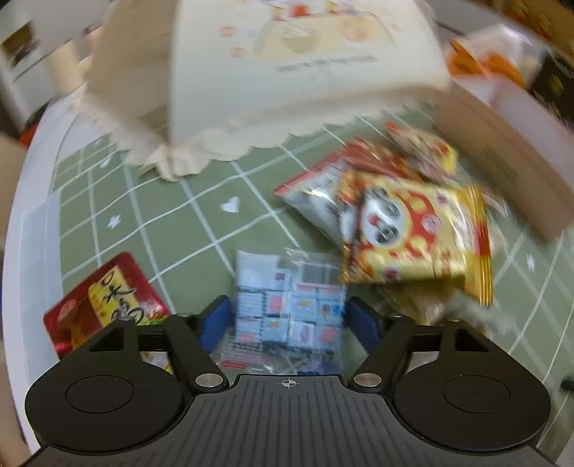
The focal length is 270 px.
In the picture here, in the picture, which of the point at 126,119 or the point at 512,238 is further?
the point at 126,119

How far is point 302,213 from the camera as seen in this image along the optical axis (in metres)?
0.198

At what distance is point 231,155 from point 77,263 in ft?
0.575

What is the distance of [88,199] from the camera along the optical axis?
0.223 metres

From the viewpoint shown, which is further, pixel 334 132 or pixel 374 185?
pixel 334 132

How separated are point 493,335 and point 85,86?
0.714 meters

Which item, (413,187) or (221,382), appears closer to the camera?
(221,382)

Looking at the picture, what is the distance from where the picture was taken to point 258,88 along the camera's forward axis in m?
0.233

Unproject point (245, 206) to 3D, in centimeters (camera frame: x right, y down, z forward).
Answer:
(-3.3, -2.5, 20.8)

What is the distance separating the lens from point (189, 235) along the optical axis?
7.70 inches

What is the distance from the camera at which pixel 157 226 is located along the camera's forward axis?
0.201 meters

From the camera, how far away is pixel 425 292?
0.148 metres

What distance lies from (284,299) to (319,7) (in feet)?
0.953

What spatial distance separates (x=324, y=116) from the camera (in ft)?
0.858

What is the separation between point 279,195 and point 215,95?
120mm

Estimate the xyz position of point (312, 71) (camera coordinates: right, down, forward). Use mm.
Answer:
(25, -171, 239)

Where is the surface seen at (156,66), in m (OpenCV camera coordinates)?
(-0.218, -0.284, 0.342)

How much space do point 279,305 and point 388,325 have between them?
6.3 cm

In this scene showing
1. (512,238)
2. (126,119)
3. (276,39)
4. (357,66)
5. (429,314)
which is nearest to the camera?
(429,314)

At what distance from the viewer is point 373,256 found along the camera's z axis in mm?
143

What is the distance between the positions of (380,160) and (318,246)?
8.0 cm

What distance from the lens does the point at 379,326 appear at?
0.097 meters

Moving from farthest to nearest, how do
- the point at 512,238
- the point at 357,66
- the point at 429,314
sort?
the point at 357,66 > the point at 512,238 > the point at 429,314
